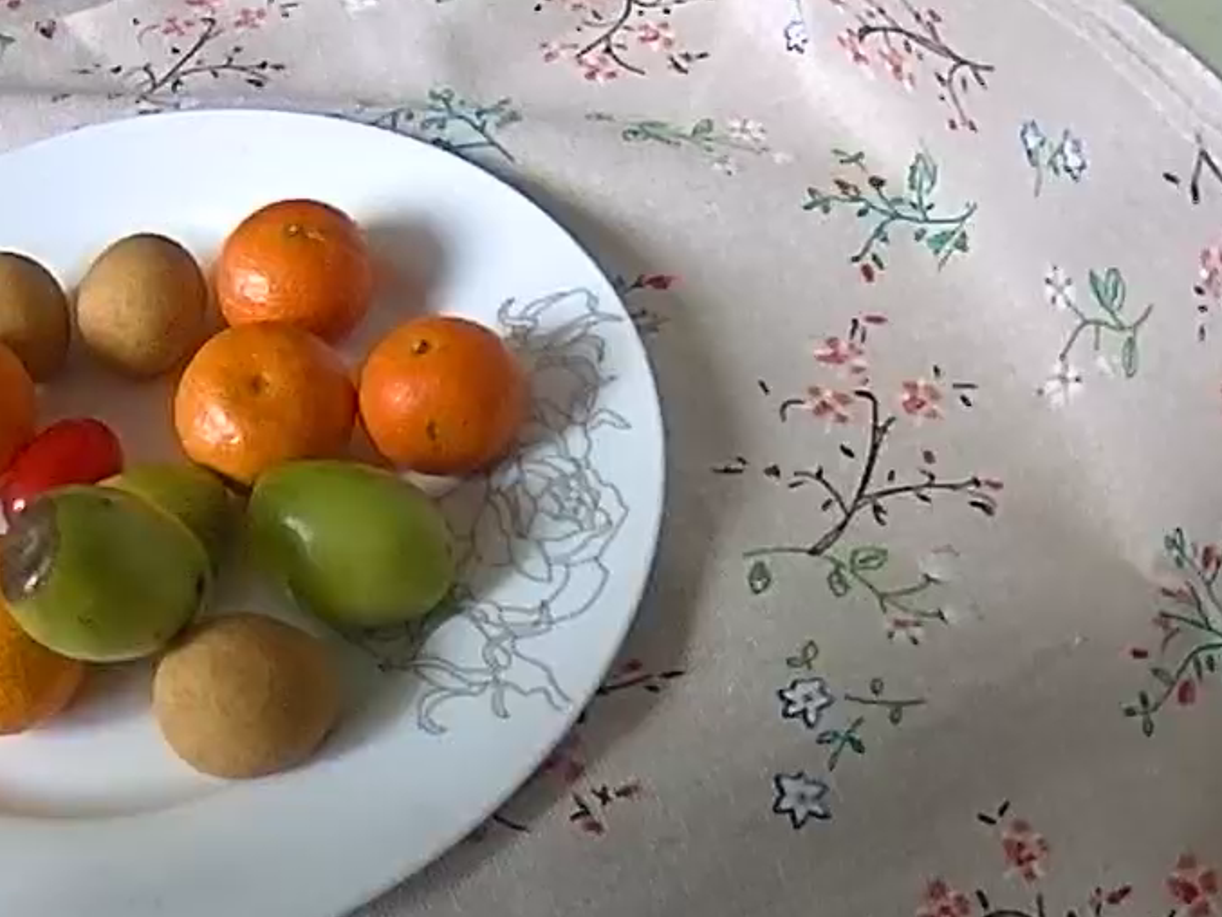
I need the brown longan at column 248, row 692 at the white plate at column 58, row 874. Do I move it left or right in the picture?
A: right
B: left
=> B
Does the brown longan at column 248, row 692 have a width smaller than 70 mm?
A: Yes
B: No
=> A
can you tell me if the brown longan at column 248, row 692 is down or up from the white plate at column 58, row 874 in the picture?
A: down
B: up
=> B
